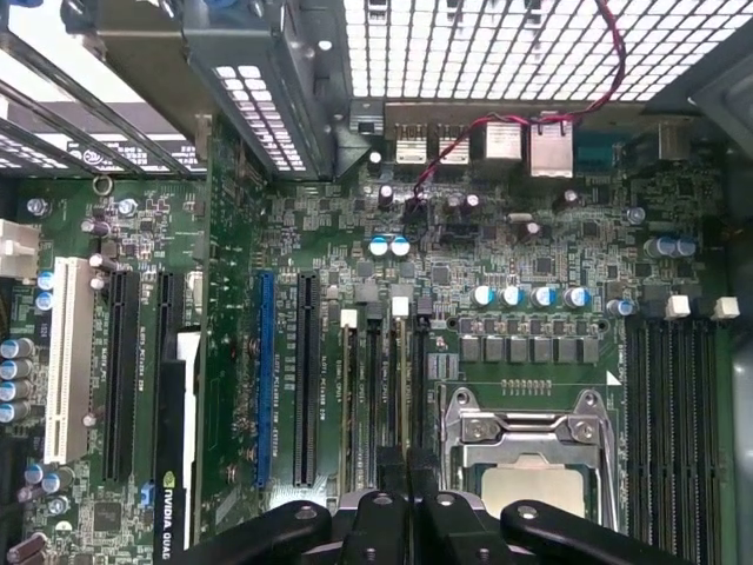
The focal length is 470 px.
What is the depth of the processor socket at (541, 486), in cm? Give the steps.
Physical size: about 4.2 cm
Opposite edges: (481, 486), (582, 486)
Size in pixels = 582 - 481 = 101 px
Distance from the camera = focal length * physical size / size in pixels = 470 * 4.2 / 101 = 19.5 cm
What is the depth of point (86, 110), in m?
0.144
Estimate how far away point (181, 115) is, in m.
0.143
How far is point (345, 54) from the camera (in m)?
0.146
